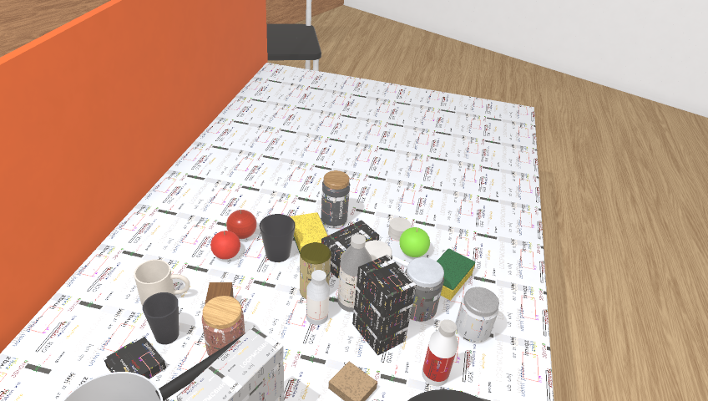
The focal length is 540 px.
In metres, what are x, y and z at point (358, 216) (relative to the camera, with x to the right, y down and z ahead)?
(0.012, 0.043, 1.445)

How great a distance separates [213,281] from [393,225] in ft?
1.512

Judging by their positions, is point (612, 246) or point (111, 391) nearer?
point (111, 391)

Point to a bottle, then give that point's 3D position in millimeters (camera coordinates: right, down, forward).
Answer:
[317,298], at (-74, 199, 1100)

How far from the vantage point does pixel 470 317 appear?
1101mm

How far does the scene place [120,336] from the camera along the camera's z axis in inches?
43.05

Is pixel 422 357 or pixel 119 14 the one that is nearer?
pixel 422 357

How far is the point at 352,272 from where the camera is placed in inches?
43.75

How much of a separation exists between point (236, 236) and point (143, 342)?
1.050ft

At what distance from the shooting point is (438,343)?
99.1 centimetres

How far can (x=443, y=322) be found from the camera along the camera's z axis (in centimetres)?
99.0

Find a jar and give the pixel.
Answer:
[222,322]

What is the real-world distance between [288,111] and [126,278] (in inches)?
33.77

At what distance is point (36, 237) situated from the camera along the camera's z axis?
3.535ft

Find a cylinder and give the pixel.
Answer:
(397, 227)

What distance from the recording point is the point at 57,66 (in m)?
1.042

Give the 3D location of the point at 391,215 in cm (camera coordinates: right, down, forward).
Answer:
(10.0, 3.9, 146.0)

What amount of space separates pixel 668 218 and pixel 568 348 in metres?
1.066

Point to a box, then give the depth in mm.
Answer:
(136, 359), 1023 mm

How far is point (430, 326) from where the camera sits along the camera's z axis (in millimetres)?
1169

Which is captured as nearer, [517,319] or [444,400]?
[444,400]
